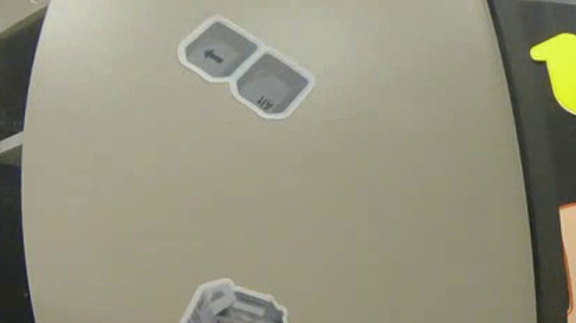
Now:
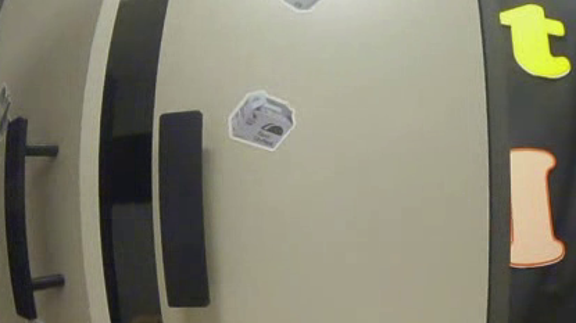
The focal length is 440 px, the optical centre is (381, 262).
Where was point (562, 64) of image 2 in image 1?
out of view
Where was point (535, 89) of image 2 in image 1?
out of view
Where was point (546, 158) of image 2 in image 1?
out of view
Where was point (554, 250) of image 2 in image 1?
out of view
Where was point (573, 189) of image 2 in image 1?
out of view
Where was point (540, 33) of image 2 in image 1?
out of view
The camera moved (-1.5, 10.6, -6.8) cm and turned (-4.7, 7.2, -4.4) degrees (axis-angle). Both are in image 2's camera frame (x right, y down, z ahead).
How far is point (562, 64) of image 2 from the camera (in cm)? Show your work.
In image 1: out of view, so can't triangulate
Estimated depth ~ 100.5 cm
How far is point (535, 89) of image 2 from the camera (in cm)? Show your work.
In image 1: out of view, so can't triangulate
Estimated depth ~ 98.3 cm
